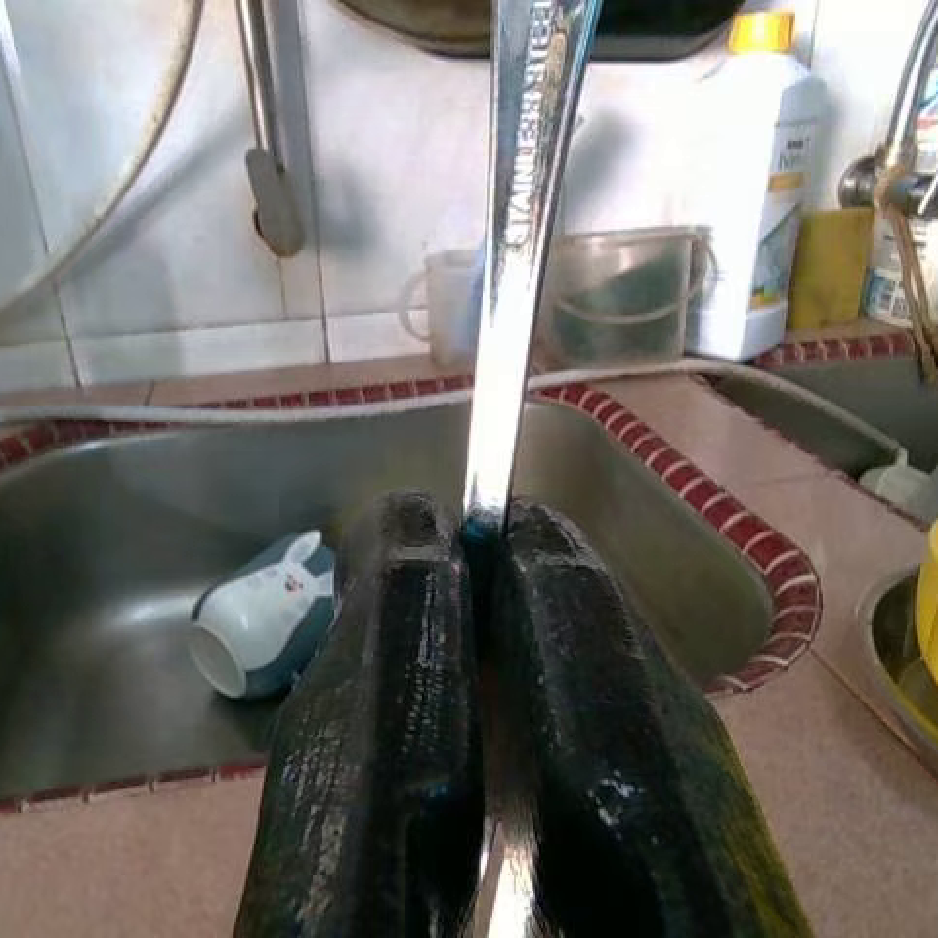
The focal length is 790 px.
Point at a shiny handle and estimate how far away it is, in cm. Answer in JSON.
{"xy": [542, 43], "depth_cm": 8.3}
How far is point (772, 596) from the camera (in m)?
0.329
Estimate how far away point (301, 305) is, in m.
0.592
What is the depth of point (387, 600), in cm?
7.3
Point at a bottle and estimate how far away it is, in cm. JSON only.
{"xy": [763, 102], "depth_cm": 49.9}
